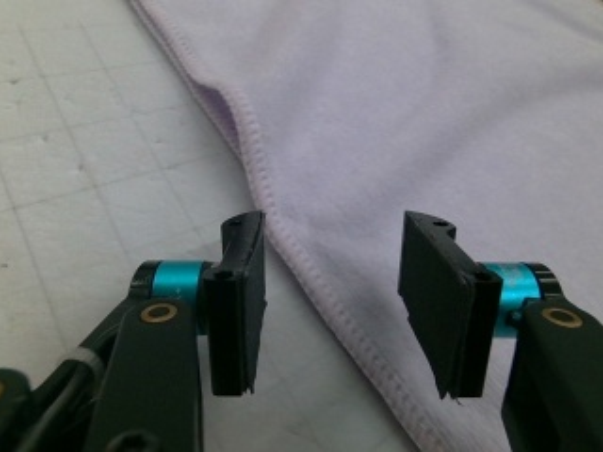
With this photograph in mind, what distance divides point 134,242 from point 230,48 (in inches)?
3.80

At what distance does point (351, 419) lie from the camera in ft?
0.329

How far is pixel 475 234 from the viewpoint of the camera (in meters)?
0.144

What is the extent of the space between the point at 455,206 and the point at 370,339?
0.067 meters

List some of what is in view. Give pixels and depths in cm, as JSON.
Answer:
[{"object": "towel", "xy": [479, 121], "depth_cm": 19.0}]

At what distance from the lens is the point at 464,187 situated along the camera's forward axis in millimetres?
162

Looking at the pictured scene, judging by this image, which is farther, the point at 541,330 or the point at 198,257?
the point at 198,257

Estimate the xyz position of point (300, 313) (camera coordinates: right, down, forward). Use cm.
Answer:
(0.0, 2.4, 11.1)

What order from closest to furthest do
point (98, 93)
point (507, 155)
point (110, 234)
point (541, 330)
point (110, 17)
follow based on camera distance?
point (541, 330) → point (110, 234) → point (98, 93) → point (110, 17) → point (507, 155)

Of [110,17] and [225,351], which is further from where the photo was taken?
[110,17]

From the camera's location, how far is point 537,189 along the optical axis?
17.8 cm

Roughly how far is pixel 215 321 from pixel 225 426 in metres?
0.036

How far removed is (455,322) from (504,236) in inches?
3.67

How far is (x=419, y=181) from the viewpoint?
5.90 inches

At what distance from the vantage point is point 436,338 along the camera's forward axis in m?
0.080

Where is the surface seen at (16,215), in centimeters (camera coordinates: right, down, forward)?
(-7.2, -0.3, 10.1)

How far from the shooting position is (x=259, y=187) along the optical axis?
4.90 inches

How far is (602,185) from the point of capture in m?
0.196
